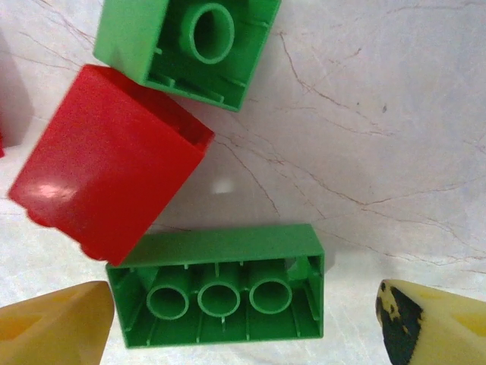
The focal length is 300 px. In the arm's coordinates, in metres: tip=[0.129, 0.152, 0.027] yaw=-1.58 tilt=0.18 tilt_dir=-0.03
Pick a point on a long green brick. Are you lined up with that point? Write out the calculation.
Long green brick: pixel (220, 285)
Spot straight below the gripper: (244, 296)
Gap right in the image ~ -0.008 m
Gap up in the image ~ -0.001 m
Image right, in the arm's axes = (cos(yaw), sin(yaw)) = (cos(-1.58), sin(-1.58)) = (-0.009, -1.000)
Image up, in the arm's axes = (-sin(yaw), cos(yaw)) = (1.000, -0.009)
Move = gap right * image right + gap up * image up = -0.008 * (-0.009, -1.000) + (-0.001) * (1.000, -0.009) = (-0.001, 0.008) m
New position = tip + move = (0.129, 0.152) + (-0.001, 0.008) = (0.128, 0.160) m
Distance to move = sqrt((-0.001)**2 + 0.008**2) = 0.008 m
Lined up (within 0.02 m)? 0.008 < 0.02, so yes
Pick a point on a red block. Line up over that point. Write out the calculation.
Red block: pixel (110, 160)
Spot straight below the gripper: (244, 296)
Gap right in the image ~ -0.030 m
Gap up in the image ~ 0.046 m
Image right, in the arm's axes = (cos(yaw), sin(yaw)) = (cos(-1.58), sin(-1.58)) = (-0.009, -1.000)
Image up, in the arm's axes = (-sin(yaw), cos(yaw)) = (1.000, -0.009)
Move = gap right * image right + gap up * image up = -0.030 * (-0.009, -1.000) + 0.046 * (1.000, -0.009) = (0.046, 0.030) m
New position = tip + move = (0.129, 0.152) + (0.046, 0.030) = (0.175, 0.182) m
Distance to move = sqrt(0.046**2 + 0.030**2) = 0.055 m
Lined up before the move (within 0.02 m)? 0.055 >= 0.02, so no
